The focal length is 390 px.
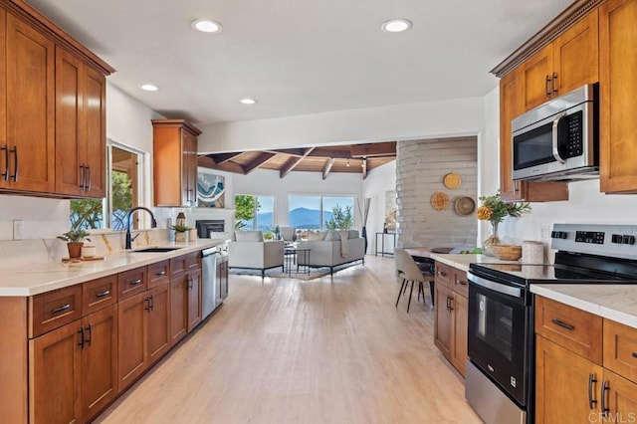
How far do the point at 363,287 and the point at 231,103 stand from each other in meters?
3.72

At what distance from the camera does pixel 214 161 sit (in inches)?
384

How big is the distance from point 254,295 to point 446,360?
3.25 metres

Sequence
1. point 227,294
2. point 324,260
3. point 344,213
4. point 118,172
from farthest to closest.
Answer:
point 344,213 > point 324,260 > point 227,294 > point 118,172

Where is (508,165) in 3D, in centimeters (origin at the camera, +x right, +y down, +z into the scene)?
(139, -34, 283)

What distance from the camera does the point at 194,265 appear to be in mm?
3895

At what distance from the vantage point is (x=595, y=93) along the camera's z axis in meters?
1.93

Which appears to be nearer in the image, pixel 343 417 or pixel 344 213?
pixel 343 417

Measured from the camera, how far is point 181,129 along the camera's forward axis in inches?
184

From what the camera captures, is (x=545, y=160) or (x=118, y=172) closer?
(x=545, y=160)

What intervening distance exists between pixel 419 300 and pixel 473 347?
124 inches

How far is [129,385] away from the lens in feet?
8.50

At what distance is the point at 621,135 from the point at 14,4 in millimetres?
3060

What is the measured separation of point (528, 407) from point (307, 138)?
12.2 ft

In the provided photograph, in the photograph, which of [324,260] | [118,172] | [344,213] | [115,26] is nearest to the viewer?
[115,26]

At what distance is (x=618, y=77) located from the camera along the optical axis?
5.88ft

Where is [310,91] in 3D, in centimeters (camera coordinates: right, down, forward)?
(-9, -123, 392)

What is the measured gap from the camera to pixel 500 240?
3.49m

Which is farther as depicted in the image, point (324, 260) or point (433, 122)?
point (324, 260)

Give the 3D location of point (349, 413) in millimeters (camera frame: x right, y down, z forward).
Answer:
(192, 1236, 2369)

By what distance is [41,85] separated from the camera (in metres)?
2.26

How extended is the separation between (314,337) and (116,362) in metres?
1.89

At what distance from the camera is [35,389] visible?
1695 mm
